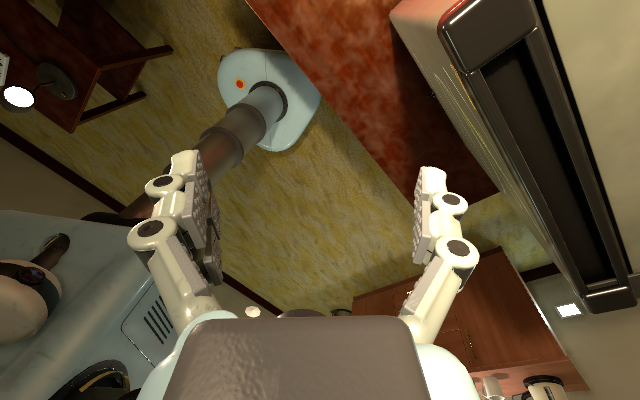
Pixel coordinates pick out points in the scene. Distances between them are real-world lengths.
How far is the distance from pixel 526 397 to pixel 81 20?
3016 millimetres

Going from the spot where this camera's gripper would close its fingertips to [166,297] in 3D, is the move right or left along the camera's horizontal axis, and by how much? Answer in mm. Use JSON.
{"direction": "left", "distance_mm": 40}

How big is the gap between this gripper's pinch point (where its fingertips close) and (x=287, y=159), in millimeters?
1581

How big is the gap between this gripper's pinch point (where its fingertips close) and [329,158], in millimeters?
1522

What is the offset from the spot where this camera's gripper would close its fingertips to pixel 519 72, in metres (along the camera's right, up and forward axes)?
(0.154, 0.086, 0.044)

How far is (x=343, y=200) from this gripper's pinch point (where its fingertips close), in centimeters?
169.8

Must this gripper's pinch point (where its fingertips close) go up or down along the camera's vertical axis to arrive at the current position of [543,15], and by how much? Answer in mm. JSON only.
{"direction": "up", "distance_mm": 112}

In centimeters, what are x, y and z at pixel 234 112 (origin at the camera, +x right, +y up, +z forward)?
(-30.4, 31.1, 88.9)

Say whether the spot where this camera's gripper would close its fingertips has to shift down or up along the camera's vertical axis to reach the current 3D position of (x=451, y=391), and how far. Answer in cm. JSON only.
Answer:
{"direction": "down", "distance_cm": 4.5}

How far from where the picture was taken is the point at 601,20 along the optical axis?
0.161 m

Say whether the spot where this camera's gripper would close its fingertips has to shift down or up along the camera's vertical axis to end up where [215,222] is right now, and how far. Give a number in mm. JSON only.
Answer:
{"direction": "down", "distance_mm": 23}

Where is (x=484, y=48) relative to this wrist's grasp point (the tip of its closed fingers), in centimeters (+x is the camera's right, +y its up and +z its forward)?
(11.4, 9.2, 2.3)

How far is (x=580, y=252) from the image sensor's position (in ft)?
0.929

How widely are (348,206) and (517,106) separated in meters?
1.665

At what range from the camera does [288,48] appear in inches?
24.65

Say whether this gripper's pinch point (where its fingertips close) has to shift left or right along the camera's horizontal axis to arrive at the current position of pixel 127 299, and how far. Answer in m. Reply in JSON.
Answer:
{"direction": "left", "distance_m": 0.234}

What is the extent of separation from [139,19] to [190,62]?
0.959 ft

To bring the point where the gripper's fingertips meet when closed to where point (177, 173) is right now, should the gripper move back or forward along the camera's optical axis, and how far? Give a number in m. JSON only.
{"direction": "back", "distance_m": 0.033}

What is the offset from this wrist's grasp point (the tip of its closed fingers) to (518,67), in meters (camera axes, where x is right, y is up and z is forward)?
(0.152, 0.089, 0.042)

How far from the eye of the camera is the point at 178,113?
1593mm
